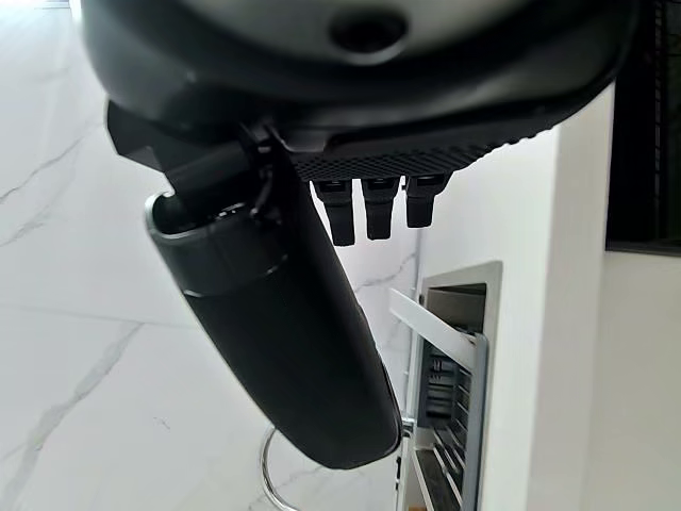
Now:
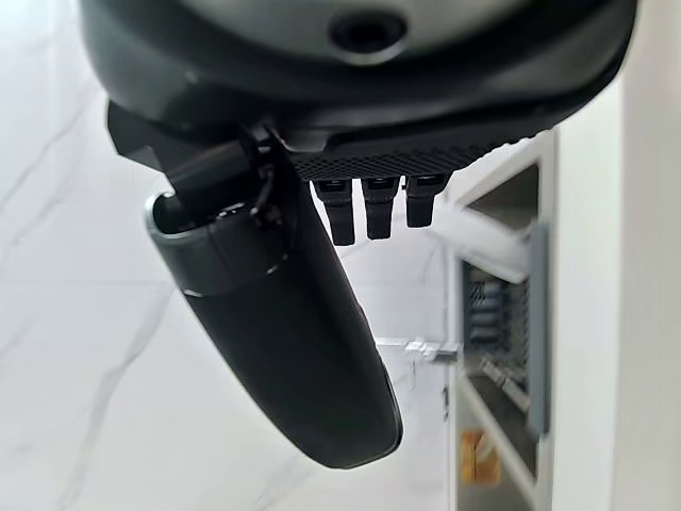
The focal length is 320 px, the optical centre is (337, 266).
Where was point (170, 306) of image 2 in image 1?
[134, 341]
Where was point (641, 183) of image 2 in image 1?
[552, 330]
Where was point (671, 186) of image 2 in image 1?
[577, 337]
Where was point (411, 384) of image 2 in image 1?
hidden
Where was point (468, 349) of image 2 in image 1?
[420, 426]
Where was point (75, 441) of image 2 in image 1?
[6, 477]
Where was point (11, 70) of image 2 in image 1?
[13, 93]
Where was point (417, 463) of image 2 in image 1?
out of view
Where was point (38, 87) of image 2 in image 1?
[38, 114]
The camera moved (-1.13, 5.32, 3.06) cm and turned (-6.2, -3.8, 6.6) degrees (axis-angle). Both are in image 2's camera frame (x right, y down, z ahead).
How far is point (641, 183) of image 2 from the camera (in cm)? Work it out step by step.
Same point in image 1: (552, 330)
Lens distortion: small
Without the rotation = (552, 330) rotated by (6.2, 3.8, -6.6) degrees = (586, 270)
Disparity in y = 270 − 183 = 87 px
Pixels from centre = 270 − 266 = 4 px
Depth = (focal length × move down − pixels from centre × move ahead) / disparity = (320 × 5.32 − 4 × 3.06) / 87 = (1702.4 − 12.24) / 87 = 1690.16 / 87 = 19.4 cm
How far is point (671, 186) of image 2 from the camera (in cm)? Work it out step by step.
Same point in image 1: (577, 337)
Lens distortion: small
Without the rotation = (577, 337) rotated by (6.2, 3.8, -6.6) degrees = (613, 274)
Disparity in y = 274 − 186 = 88 px
Pixels from centre = 274 − 266 = 8 px
Depth = (focal length × move down − pixels from centre × move ahead) / disparity = (320 × 5.32 − 8 × 3.06) / 88 = (1702.4 − 24.48) / 88 = 1677.92 / 88 = 19.1 cm
